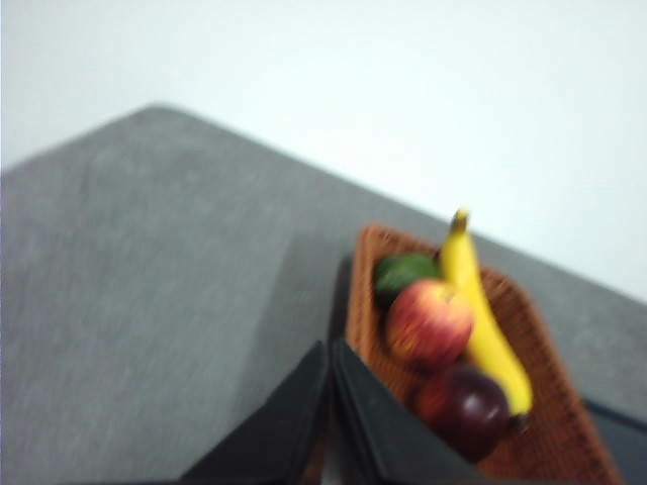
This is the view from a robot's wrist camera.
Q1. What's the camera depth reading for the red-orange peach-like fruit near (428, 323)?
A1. 36.1 centimetres

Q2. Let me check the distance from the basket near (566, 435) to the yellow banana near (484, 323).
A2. 10.8 centimetres

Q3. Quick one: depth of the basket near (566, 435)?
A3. 33.7 centimetres

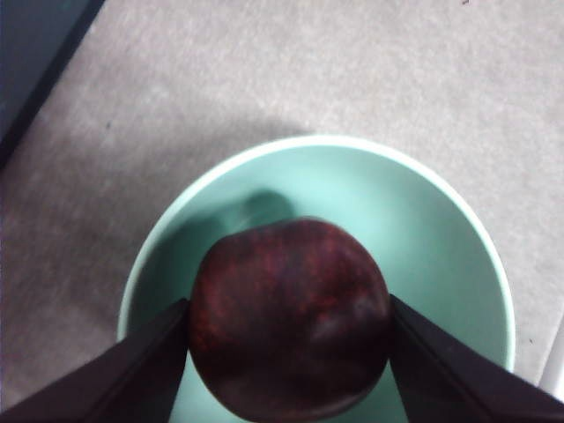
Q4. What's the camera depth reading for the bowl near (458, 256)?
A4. 14.1 centimetres

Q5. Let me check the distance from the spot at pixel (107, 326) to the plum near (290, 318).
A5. 10.4 centimetres

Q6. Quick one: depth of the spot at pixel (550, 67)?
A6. 20.5 centimetres

